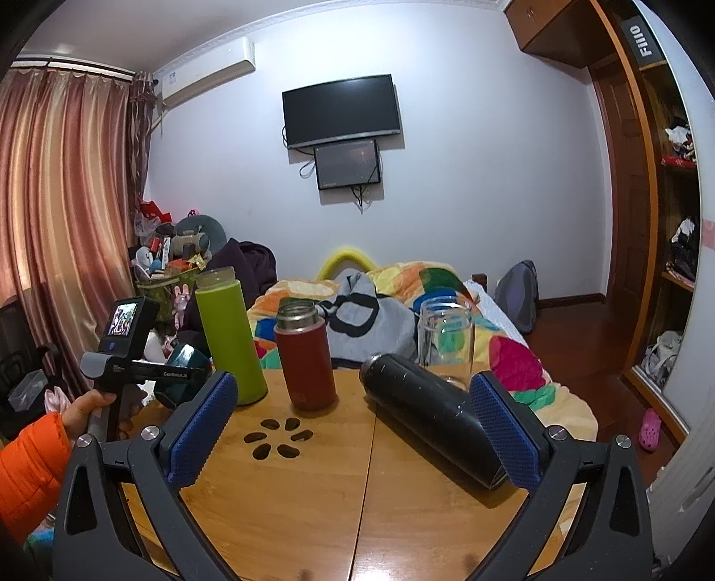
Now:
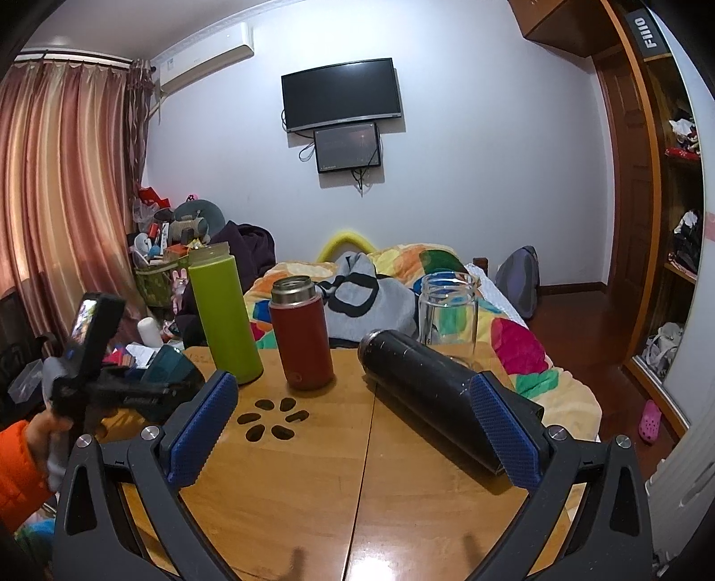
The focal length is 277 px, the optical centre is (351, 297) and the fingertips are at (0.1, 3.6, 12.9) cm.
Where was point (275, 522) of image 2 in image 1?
[283, 535]
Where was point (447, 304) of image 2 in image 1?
[444, 329]
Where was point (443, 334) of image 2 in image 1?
[442, 354]
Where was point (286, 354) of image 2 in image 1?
[291, 376]
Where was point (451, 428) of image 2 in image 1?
[448, 447]
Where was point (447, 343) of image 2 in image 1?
[446, 362]
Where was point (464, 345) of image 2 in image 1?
[462, 364]
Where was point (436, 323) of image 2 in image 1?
[435, 342]
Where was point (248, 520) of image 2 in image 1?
[258, 534]
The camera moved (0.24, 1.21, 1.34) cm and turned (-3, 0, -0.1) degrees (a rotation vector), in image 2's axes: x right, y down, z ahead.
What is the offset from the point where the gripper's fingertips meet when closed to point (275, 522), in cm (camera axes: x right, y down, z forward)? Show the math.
Same point in image 1: (283, 535)
Lens distortion: too large to triangulate
Depth by eye: about 14.9 cm
Right of the camera: about -5.7 cm
Down from the camera: about 16.8 cm
Offset = (right, down, depth) - fingertips = (-5.7, 16.8, 14.9) - (0.1, 3.6, 12.9) = (-5.8, 13.2, 2.0) cm
Would the fingertips close on that exact spot? no
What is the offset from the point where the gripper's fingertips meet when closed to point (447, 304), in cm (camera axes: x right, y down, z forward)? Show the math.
Same point in image 1: (444, 329)
Lens distortion: small
Without the rotation = (444, 329) rotated by (3, 0, 0.1) degrees = (444, 315)
Parallax in y = 315 - 304 = 11 px
Pixels from centre = 315 - 297 = 18 px
Depth = (focal length * move down - pixels from centre * move ahead) / parallax = (277 * 1.21 - 18 * 1.34) / 11 = (335.17 - 24.12) / 11 = 311.05 / 11 = 28.3 cm
Right of the camera: about 10.2 cm
Down from the camera: about 0.8 cm
Offset = (right, down, depth) - fingertips = (10.2, 0.8, 28.3) - (0.1, 3.6, 12.9) = (10.1, -2.8, 15.4) cm
Would the fingertips close on that exact spot? no
